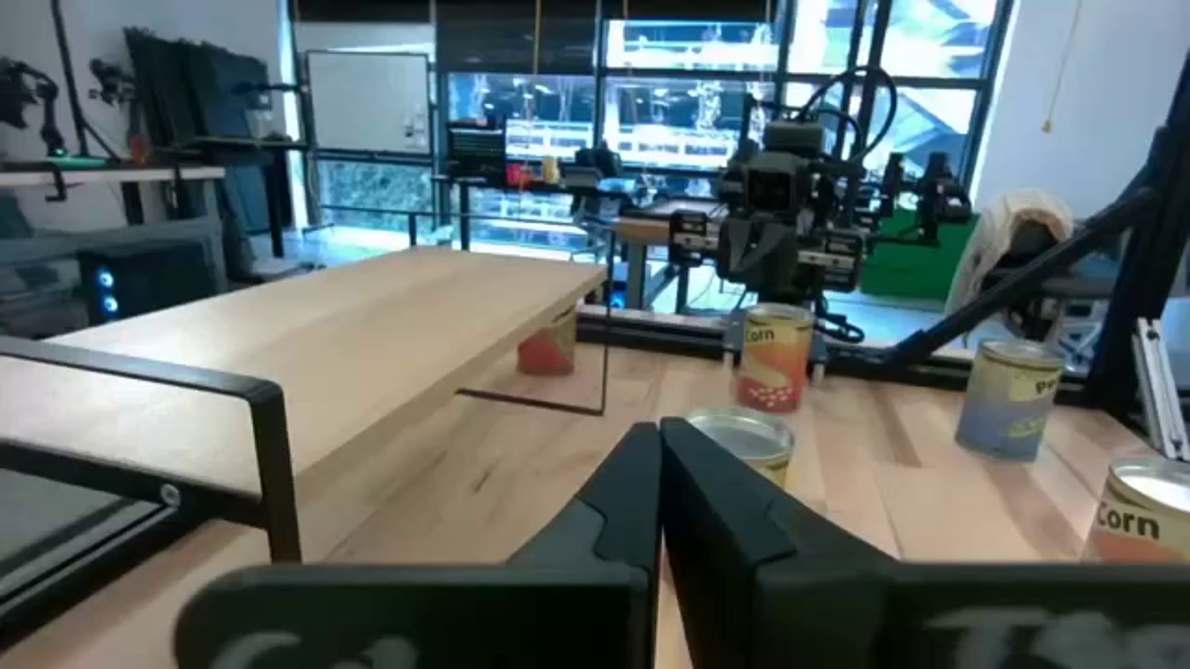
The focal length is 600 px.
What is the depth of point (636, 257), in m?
2.080
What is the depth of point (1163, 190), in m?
0.590
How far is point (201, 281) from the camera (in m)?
3.066
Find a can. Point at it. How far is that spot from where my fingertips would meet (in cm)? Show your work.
Where the fingertips would meet: pixel (657, 445), depth ≈ 11.0 cm
Can: pixel (1018, 368), depth ≈ 51.3 cm
Ahead = object depth − fingertip depth = 51.3 − 11.0 = 40.3 cm
Right of the fingertips ≈ 34.9 cm
Down from the fingertips ≈ 0.6 cm
Distance = √(ahead² + right² + down²) = √(40.3² + 34.9² + 0.6²) = 53.3 cm
